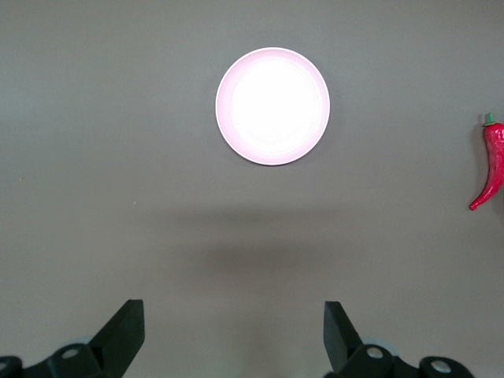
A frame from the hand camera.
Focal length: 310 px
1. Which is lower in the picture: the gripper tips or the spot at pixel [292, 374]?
the spot at pixel [292, 374]
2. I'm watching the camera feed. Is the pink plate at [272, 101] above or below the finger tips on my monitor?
above
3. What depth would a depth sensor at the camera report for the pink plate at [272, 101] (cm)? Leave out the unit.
53.7
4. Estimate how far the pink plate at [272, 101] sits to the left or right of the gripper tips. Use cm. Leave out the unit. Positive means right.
4.1
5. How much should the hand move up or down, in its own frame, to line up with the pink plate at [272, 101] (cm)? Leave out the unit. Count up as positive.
18.8
